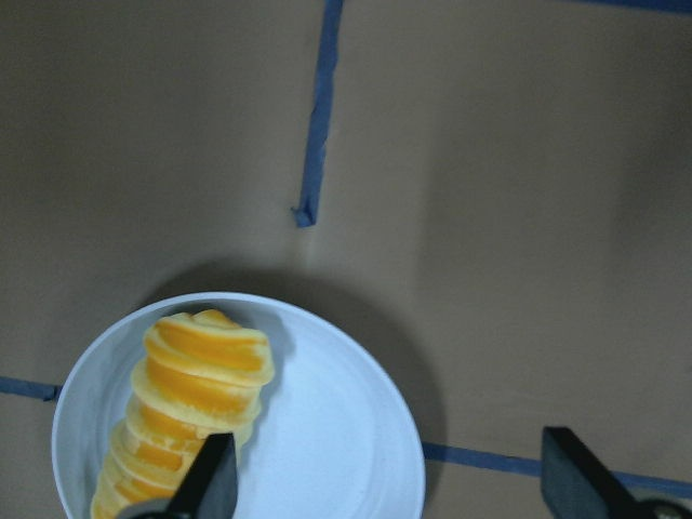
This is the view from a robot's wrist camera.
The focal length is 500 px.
1. Vertical offset of the plate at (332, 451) w.r.t. gripper axis, tool frame.
Approximately 2.6 inches down.
2. In this wrist-cam shot, is the plate on the left or the right side of the fingers?
Left, judging by the image.
3. how far is the plate in front of gripper along the direction its pointing
Around 4.7 inches to go.
